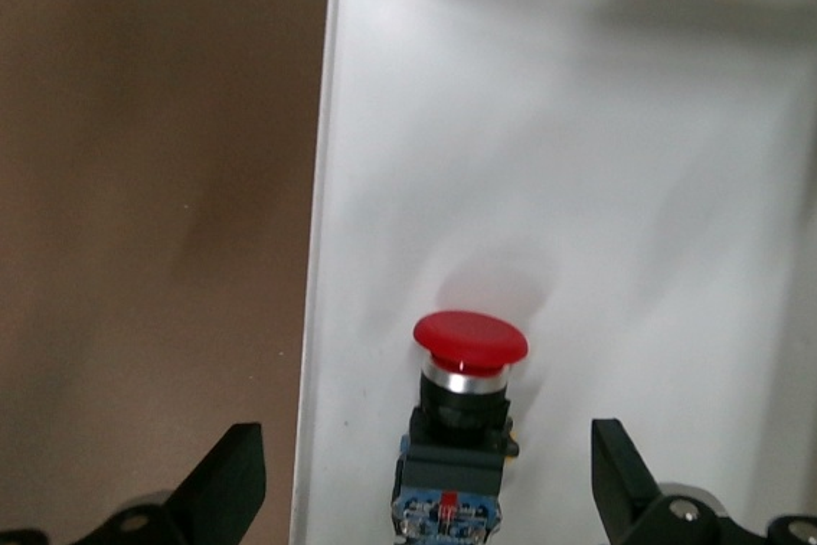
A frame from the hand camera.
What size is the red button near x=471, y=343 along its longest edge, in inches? roughly 1.5 inches
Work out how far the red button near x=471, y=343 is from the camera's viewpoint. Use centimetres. roughly 18.4 centimetres
